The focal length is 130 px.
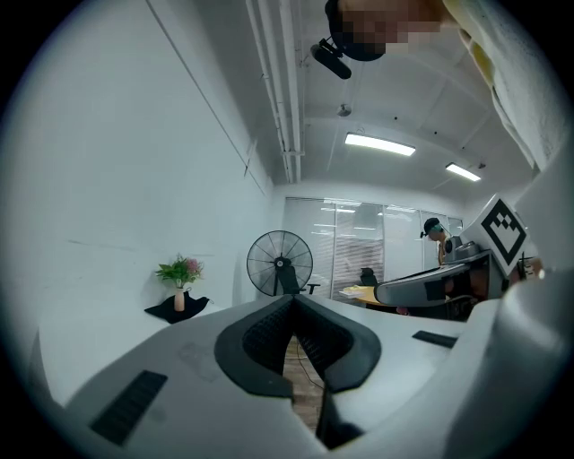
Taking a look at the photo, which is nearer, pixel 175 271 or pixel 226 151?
pixel 175 271

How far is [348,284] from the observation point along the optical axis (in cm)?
237.9

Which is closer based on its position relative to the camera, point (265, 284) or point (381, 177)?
point (265, 284)

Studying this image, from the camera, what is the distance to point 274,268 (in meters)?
1.56

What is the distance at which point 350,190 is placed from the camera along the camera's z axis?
2.73 m

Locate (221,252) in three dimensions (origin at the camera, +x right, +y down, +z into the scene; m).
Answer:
(-0.638, 0.224, 1.182)

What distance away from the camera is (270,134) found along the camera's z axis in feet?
7.30

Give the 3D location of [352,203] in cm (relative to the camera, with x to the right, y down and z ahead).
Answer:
(132.7, -52.1, 270.6)

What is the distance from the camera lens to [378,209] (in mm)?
2627

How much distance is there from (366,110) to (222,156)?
8.911 ft

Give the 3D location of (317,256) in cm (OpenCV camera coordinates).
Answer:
(55.0, 54.9, 255.2)

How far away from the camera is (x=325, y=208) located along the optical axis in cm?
274.6

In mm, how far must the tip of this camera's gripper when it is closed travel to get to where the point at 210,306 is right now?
912

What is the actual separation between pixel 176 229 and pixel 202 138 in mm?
658

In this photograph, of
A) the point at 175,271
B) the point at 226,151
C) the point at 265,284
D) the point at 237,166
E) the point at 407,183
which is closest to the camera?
the point at 175,271

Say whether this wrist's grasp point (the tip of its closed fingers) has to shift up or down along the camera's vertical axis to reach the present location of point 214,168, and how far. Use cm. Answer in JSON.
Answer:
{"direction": "up", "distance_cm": 53.9}

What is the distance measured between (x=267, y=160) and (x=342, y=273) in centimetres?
257.3

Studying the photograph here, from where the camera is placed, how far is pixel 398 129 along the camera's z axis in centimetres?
187.4

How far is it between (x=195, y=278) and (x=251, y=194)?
135.1 cm

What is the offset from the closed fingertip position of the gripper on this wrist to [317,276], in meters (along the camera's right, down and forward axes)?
(0.534, 0.863, 2.359)

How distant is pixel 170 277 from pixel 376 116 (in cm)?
355.1

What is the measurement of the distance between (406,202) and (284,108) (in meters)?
3.14

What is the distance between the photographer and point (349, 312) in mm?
68

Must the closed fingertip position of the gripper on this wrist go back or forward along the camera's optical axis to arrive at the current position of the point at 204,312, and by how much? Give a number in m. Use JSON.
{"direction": "forward", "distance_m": 0.512}

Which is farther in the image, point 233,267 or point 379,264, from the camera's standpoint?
point 379,264

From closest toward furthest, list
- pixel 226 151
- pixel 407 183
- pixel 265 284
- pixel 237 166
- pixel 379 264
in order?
1. pixel 226 151
2. pixel 237 166
3. pixel 265 284
4. pixel 379 264
5. pixel 407 183

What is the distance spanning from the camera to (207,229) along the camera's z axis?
97.8 centimetres
